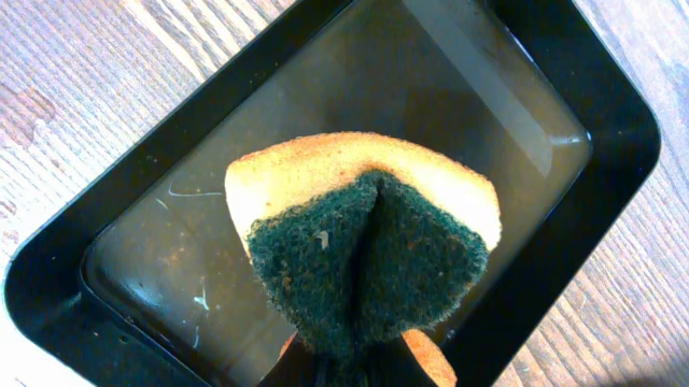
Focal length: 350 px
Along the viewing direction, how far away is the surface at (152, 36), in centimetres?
16.8
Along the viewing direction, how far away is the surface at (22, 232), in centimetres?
15.4
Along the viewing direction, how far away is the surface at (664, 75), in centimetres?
25.2
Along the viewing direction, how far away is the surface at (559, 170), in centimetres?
22.3
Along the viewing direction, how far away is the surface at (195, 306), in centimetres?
17.1
